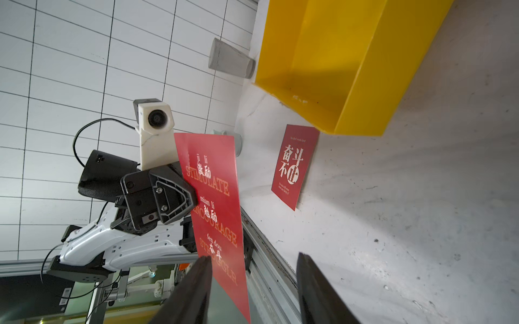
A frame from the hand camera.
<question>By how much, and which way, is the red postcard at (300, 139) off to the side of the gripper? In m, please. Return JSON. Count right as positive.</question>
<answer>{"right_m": 0.087}</answer>
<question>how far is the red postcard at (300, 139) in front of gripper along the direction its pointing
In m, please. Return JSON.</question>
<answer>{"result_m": 0.266}</answer>
